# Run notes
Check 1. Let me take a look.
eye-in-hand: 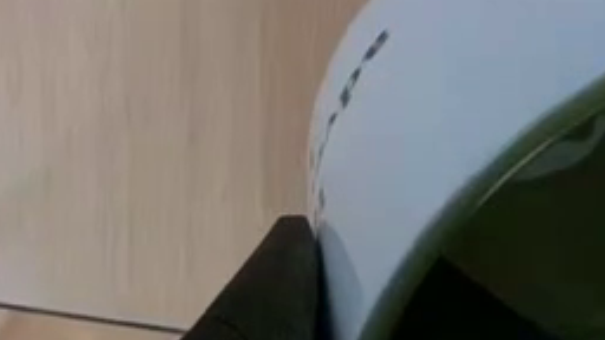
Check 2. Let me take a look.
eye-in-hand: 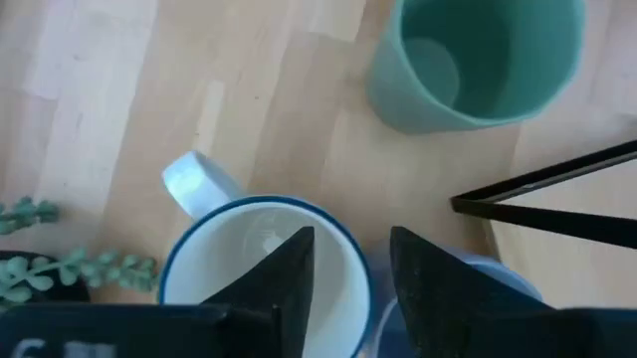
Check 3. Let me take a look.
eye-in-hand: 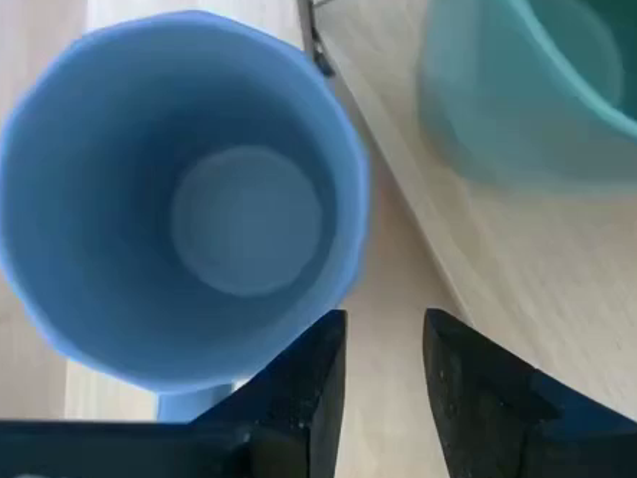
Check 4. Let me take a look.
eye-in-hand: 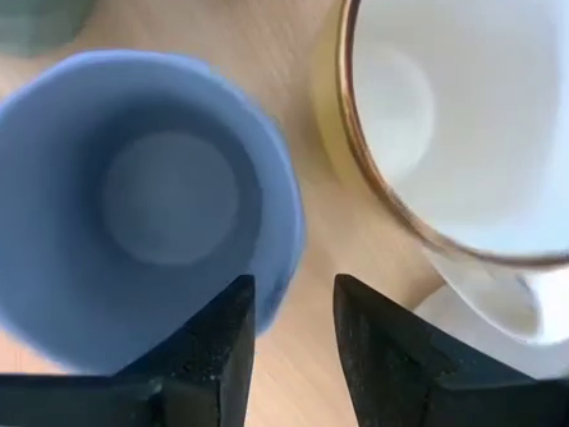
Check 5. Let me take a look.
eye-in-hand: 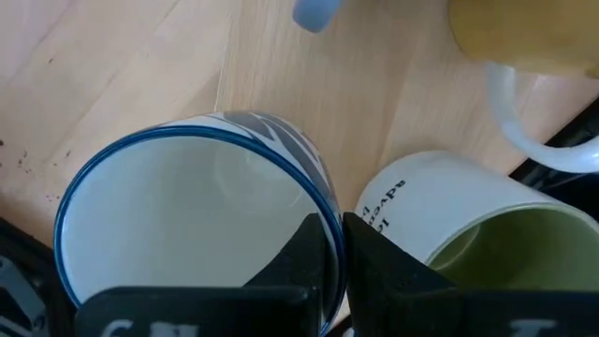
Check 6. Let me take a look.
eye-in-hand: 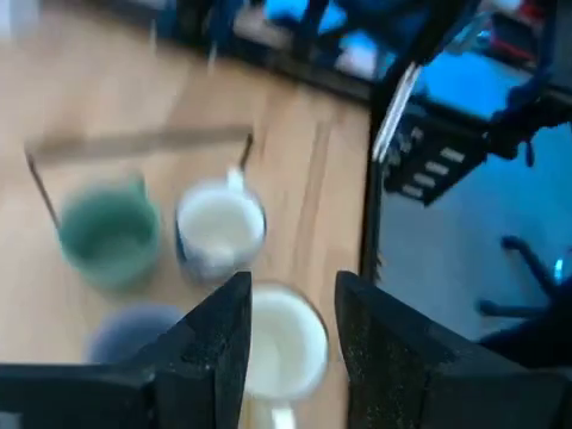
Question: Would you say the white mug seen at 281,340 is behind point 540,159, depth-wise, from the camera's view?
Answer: Nope

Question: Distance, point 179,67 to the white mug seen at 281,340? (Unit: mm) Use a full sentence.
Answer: Measured in 3D, the distance from point 179,67 to the white mug seen at 281,340 is 476 millimetres.

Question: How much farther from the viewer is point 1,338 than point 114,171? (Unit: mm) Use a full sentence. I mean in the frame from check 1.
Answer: From the viewpoint, point 1,338 is farther than point 114,171 by approximately 73 millimetres.

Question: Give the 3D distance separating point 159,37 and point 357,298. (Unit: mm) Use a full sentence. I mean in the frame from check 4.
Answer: A string stretched from point 159,37 to point 357,298 would measure 173 millimetres.

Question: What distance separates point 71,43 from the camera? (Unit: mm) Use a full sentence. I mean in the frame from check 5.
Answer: In camera coordinates, point 71,43 has a depth of 205 millimetres.

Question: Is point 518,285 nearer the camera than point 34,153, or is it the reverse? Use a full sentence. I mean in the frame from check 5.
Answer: Between point 518,285 and point 34,153, the one more in the foreground is point 518,285.

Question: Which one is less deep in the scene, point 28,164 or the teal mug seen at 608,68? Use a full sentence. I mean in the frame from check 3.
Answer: Out of point 28,164 and the teal mug seen at 608,68, closest to the camera is point 28,164.

